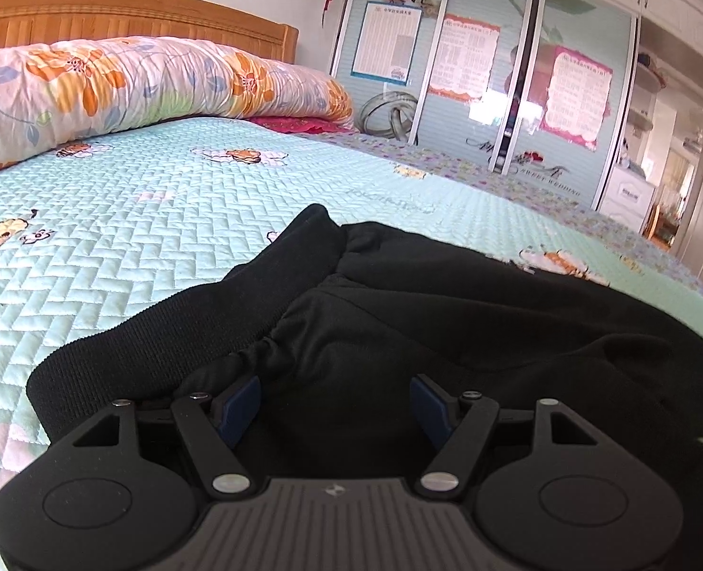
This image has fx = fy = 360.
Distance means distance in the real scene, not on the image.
Can you measure the point at column 546, row 422 to the point at column 472, row 544? -> I get 1.9 in.
Can you measure the point at column 434, row 87 to the point at column 294, row 192? -> I get 84.8 in.
Can you measure the point at column 176, row 180 to the point at column 589, row 122? -> I get 95.1 in.
does the point at column 472, row 544 exceed 3 in in distance from the camera -> No.
